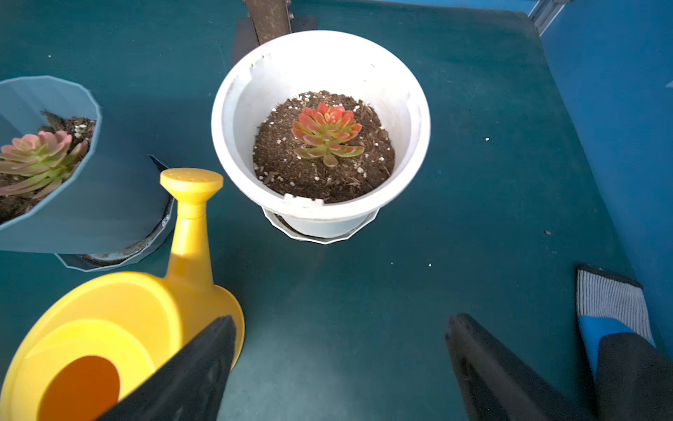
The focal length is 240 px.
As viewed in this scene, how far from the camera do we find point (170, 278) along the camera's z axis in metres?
0.185

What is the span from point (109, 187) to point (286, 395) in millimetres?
247

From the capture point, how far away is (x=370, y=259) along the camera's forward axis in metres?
0.294

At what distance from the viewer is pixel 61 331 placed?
13.6cm

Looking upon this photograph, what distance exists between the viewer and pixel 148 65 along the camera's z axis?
1.304 feet

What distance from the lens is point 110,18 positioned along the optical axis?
0.439 metres

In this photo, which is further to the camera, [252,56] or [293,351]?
[293,351]

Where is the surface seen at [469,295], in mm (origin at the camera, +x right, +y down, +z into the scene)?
(160, 109, 284)

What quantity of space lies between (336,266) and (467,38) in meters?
0.489

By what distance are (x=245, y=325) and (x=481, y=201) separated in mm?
339

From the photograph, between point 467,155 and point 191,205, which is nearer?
point 191,205

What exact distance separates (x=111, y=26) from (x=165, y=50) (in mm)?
123

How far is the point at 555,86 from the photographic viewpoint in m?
0.430

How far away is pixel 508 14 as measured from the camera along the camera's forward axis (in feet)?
1.634

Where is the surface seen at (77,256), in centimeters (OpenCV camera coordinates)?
(-30.3, 6.4, 27.6)

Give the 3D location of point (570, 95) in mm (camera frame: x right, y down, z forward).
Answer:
(397, -163, 399)

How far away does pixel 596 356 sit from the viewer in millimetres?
245

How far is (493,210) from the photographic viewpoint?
330 mm

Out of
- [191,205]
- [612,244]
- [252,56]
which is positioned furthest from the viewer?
[612,244]

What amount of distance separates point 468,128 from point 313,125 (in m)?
0.293

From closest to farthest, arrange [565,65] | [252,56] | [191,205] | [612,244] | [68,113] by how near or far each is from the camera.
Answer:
[191,205]
[252,56]
[68,113]
[612,244]
[565,65]

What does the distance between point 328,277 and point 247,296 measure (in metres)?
0.095

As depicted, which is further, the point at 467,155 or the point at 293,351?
the point at 467,155
